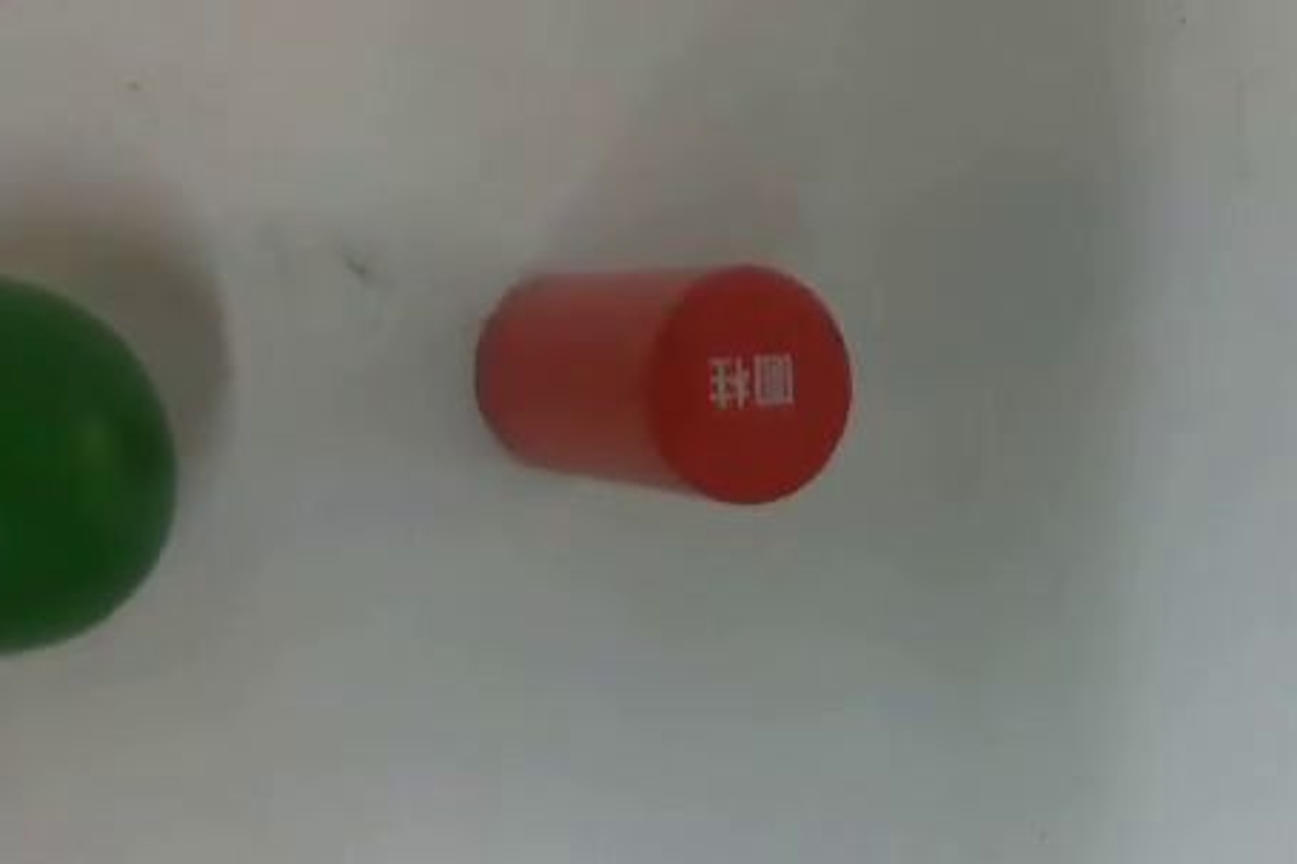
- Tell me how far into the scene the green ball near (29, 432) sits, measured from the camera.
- roughly 196 mm
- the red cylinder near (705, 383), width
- roughly 27 mm
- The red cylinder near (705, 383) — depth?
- roughly 216 mm
